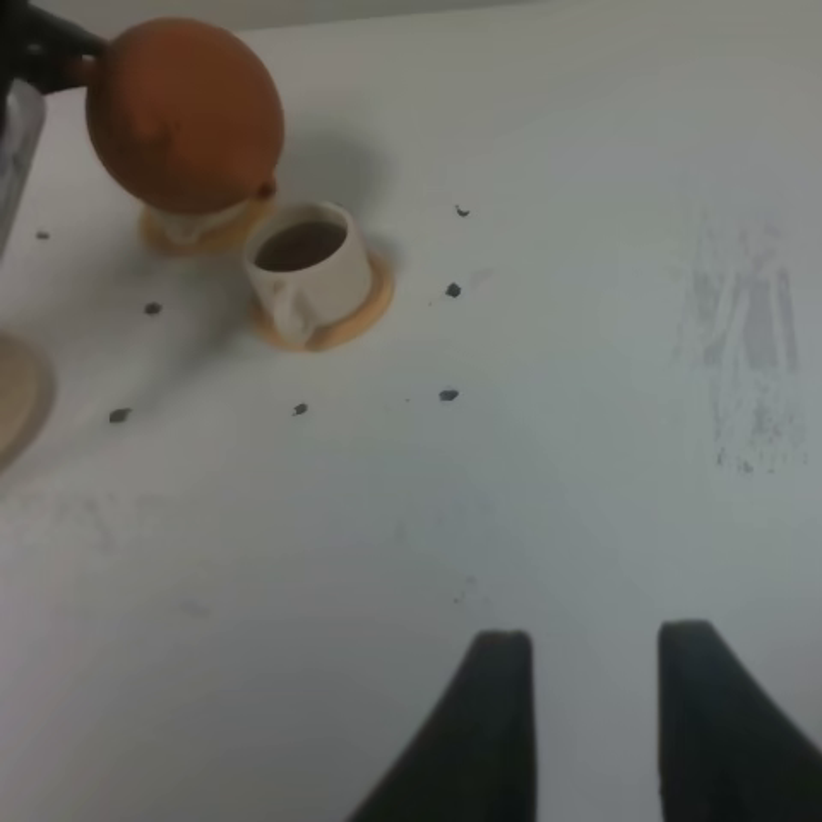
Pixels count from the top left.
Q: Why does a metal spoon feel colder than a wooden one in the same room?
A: Metal conducts heat away from your hand faster than wood does.
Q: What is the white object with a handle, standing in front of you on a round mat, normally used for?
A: Holding drinks
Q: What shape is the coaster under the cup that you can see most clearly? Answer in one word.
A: Round
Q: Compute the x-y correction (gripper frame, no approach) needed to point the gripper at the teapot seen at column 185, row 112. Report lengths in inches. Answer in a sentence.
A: For the TCP to aim directly at the teapot seen at column 185, row 112, the required in-plane correction is 6 inches left and 1 inch up.
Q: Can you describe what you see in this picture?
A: A reddish-brown pot is held tilted over two white cups on tan coasters, on a worn white surface with dark marks, with two dark gripper fingers at the bottom edge.
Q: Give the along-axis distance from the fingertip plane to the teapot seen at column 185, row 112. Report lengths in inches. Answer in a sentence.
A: Projected onto the approach axis, the distance from the fingertips to the teapot seen at column 185, row 112 comes to 14 inches.
